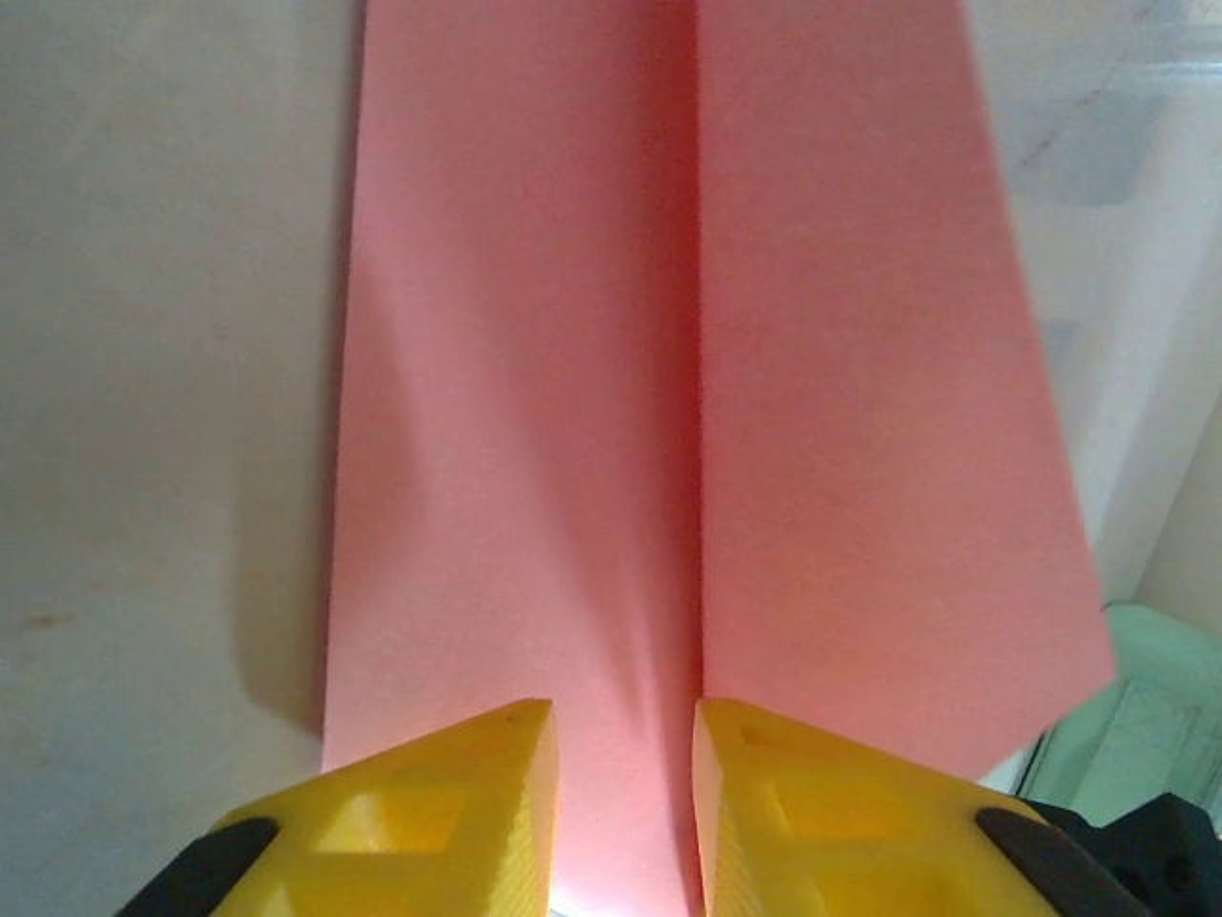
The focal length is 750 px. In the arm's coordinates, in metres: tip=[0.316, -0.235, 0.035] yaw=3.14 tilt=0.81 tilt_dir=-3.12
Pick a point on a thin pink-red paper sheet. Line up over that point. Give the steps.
Thin pink-red paper sheet: at (548, 381)
Going straight down, the gripper lands at: (537, 675)
Gap right in the image ≈ 0.005 m
Gap up in the image ≈ 0.042 m
Image right, in the arm's axes = (cos(yaw), sin(yaw)) = (cos(3.14), sin(3.14)) = (-1.000, 0.002)
Image up, in the arm's axes = (-sin(yaw), cos(yaw)) = (-0.002, -1.000)
Move = gap right * image right + gap up * image up = 0.005 * (-1.000, 0.002) + 0.042 * (-0.002, -1.000) = (-0.005, -0.042) m
Goal = tip + move = (0.316, -0.235) + (-0.005, -0.042) = (0.311, -0.277) m
Length of the move = sqrt((-0.005)^2 + (-0.042)^2) = 0.042 m
Lined up before the move (within 0.02 m)? 0.042 >= 0.02, so no
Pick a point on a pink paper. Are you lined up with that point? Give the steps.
Pink paper: at (520, 530)
Going straight down, the gripper lands at: (537, 675)
Gap right in the image ≈ -0.001 m
Gap up in the image ≈ 0.024 m
Image right, in the arm's axes = (cos(yaw), sin(yaw)) = (cos(3.14), sin(3.14)) = (-1.000, 0.002)
Image up, in the arm's axes = (-sin(yaw), cos(yaw)) = (-0.002, -1.000)
Move = gap right * image right + gap up * image up = -0.001 * (-1.000, 0.002) + 0.024 * (-0.002, -1.000) = (0.001, -0.024) m
Goal = tip + move = (0.316, -0.235) + (0.001, -0.024) = (0.317, -0.259) m
Length of the move = sqrt(0.001^2 + (-0.024)^2) = 0.024 m
Lined up (within 0.02 m)? 0.024 >= 0.02, so no
